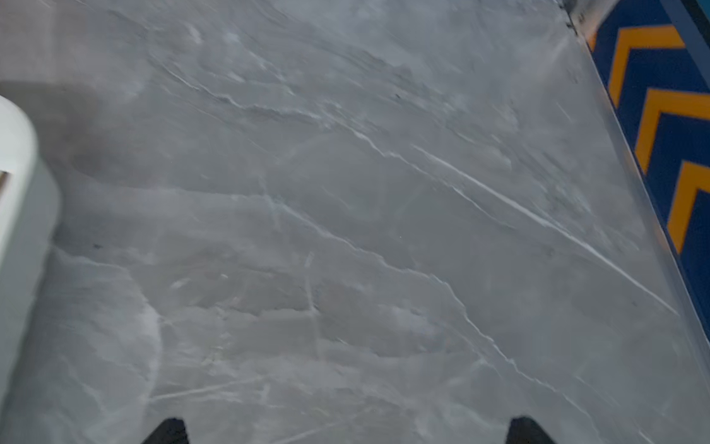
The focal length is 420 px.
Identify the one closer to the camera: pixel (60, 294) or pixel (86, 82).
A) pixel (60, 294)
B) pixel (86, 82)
A
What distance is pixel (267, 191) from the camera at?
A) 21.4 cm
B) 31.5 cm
B
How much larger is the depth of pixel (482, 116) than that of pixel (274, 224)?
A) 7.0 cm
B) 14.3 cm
A
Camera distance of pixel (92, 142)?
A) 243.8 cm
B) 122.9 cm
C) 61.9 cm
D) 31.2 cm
D
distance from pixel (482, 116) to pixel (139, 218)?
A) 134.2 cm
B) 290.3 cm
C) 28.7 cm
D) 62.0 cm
C
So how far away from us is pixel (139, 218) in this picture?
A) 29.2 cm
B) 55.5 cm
A
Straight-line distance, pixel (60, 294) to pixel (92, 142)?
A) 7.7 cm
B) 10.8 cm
B
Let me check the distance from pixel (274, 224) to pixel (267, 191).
2.6 cm
